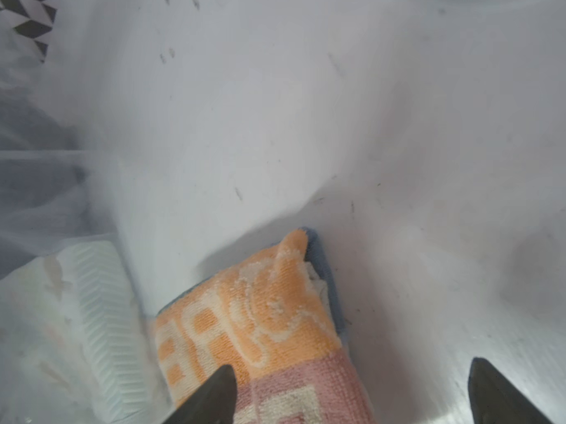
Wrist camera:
(1) Checking: how far is the point at x=369, y=417 from the point at x=105, y=224? In mm, please. Answer in JSON.
Solution: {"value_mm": 286}
(2) Please tell me the depth of the point at x=105, y=224 as seen from the camera. In mm, please. Answer in JSON.
Solution: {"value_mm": 296}
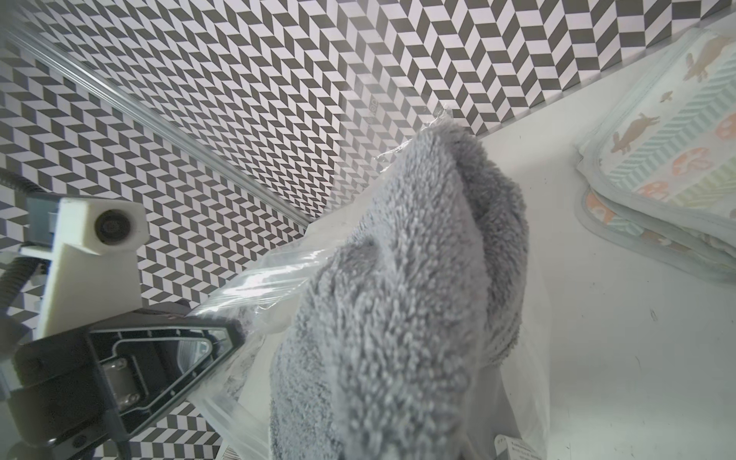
(3) Checking: how far is the point at x=662, y=365 from the point at x=203, y=383? In mm, please. Answer in JSON.
Solution: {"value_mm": 326}
(4) Please tell me the depth of the point at x=466, y=90 as seen from the camera. In mm, please. Answer in JSON.
Solution: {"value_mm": 427}
